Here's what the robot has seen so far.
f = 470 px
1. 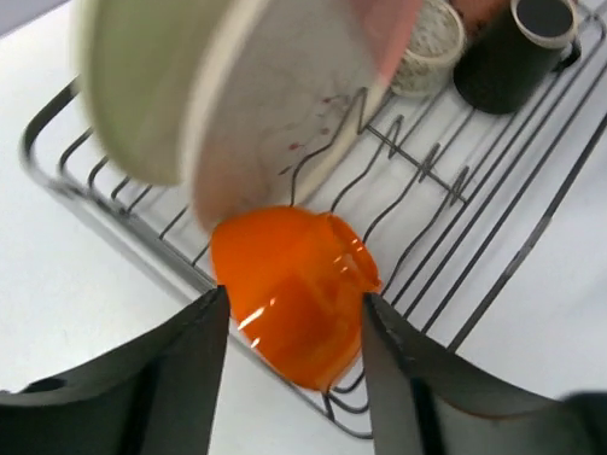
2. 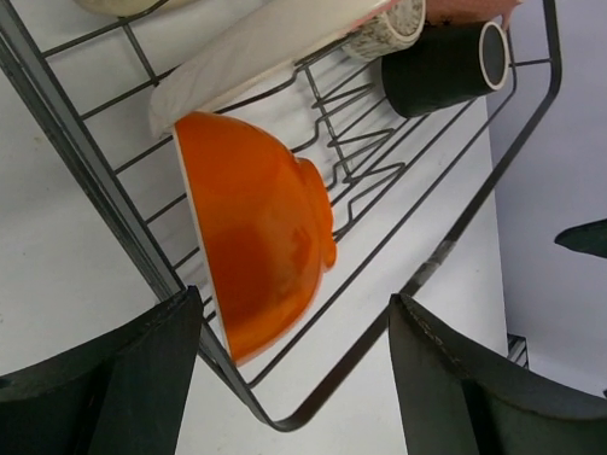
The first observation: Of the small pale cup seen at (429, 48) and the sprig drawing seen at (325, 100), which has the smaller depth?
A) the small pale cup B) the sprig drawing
B)
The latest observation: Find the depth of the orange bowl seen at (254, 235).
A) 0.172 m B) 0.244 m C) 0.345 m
A)
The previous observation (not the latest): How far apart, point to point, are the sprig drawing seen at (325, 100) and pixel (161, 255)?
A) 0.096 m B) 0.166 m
B)
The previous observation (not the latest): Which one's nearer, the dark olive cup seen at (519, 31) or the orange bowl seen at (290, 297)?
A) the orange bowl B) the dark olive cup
A)
